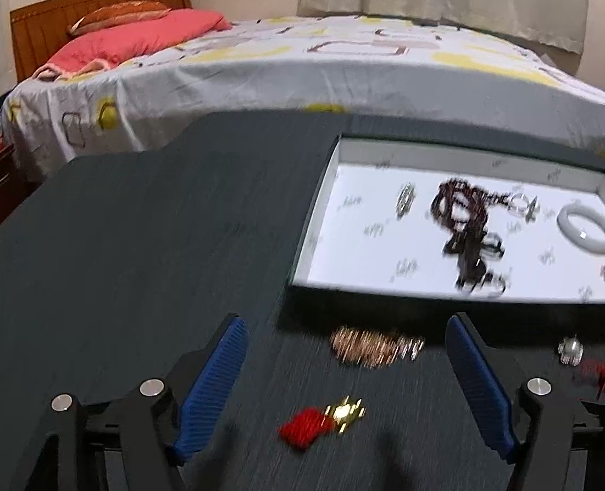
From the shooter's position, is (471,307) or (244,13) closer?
(471,307)

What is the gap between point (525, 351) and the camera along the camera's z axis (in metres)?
0.169

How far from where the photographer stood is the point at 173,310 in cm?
21.8

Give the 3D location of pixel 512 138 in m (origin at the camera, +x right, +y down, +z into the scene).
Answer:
(0.335, -0.173, 0.450)

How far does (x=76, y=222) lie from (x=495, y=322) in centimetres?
39.1

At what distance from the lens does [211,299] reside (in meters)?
0.225

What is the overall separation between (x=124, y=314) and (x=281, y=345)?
119 millimetres

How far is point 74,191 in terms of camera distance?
0.364 m

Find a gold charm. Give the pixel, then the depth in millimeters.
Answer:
(325, 420), 150 millimeters

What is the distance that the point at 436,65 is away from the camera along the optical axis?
491 millimetres

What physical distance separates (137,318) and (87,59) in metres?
1.130

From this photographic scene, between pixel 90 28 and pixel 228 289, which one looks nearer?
pixel 228 289

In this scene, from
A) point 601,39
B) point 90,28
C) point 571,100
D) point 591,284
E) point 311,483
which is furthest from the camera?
point 601,39

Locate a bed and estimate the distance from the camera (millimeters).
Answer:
[347,88], 543 millimeters

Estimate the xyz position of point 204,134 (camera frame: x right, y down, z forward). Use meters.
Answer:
(-0.157, -0.169, 0.494)

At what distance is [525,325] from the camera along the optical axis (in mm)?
169

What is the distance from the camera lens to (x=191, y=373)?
0.080 metres

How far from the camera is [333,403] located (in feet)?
0.538

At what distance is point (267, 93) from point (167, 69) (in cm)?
25.4
